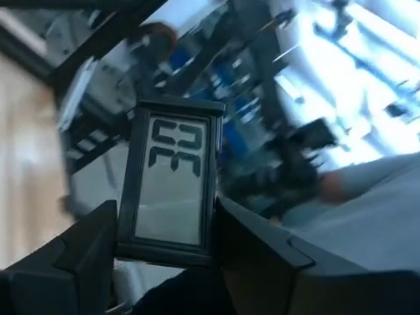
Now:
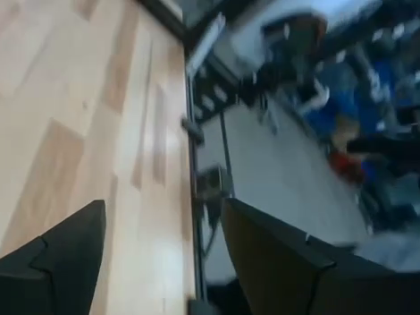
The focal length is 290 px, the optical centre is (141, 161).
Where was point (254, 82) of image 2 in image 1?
[130, 118]
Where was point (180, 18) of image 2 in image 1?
[44, 54]
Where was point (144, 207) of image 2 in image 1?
out of view
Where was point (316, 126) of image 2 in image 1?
hidden
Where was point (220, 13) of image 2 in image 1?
[91, 58]
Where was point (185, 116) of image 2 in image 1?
[66, 192]
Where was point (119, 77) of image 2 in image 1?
out of view
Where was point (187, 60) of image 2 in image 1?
[58, 109]
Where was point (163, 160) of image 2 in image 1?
hidden
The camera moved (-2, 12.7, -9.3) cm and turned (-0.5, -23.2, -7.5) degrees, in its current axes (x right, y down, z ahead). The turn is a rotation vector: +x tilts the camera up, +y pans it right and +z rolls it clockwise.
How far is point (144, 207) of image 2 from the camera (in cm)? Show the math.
Same point in image 1: out of view, so can't triangulate
Estimated depth: about 37.1 cm
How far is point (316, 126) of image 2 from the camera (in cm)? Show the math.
Same point in image 1: hidden, so can't triangulate
Estimated depth: about 473.1 cm
